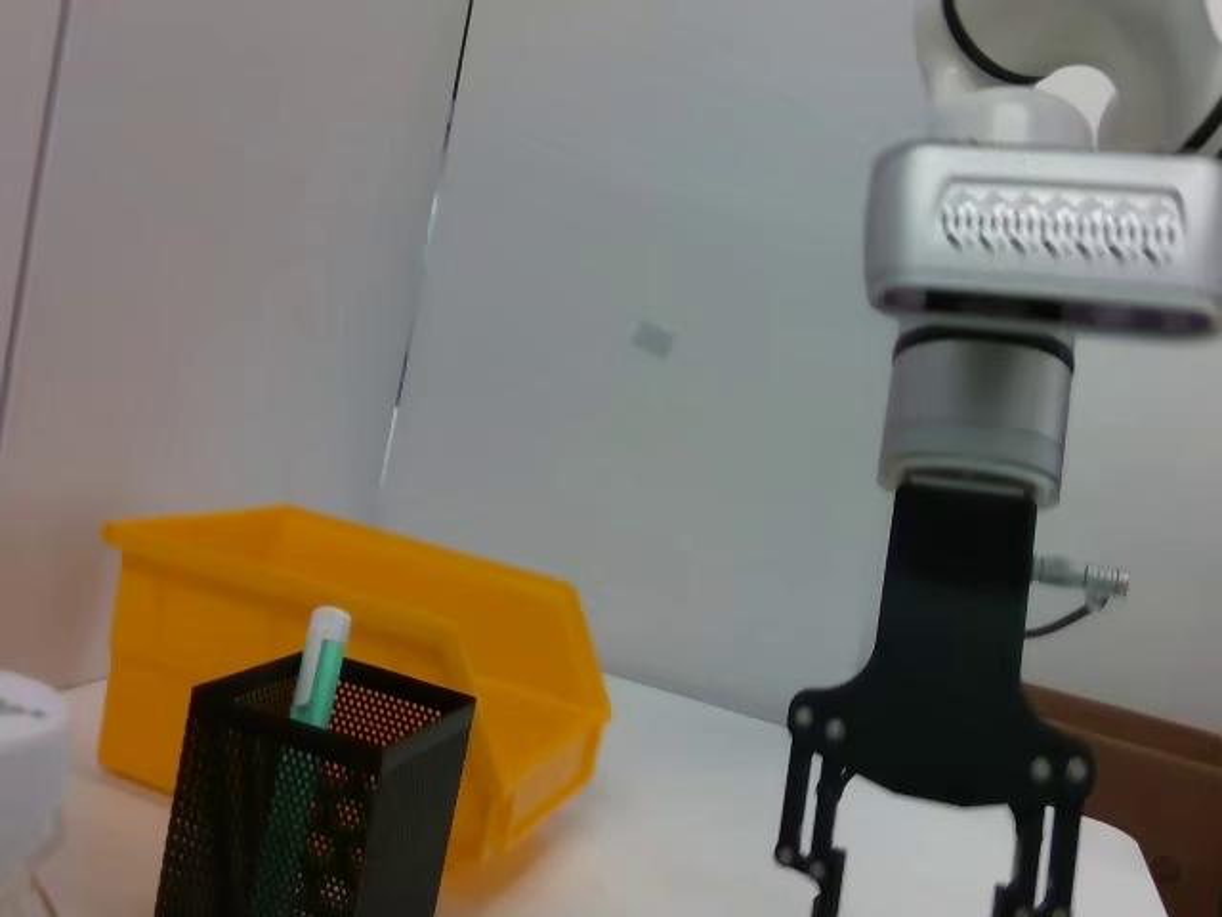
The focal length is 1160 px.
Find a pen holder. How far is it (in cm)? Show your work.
Position in the image: (298, 820)
Endpoints: (177, 775), (450, 821)
Span in pixels = sqrt((450 - 177)^2 + (821 - 775)^2) = 277 px
True span ≈ 9.3 cm
Depth = focal length * true span / span in pixels = 1160 * 9.3 / 277 = 38.9 cm
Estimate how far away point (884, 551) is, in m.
0.888
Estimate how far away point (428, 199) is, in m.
0.944
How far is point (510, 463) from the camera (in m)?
0.950
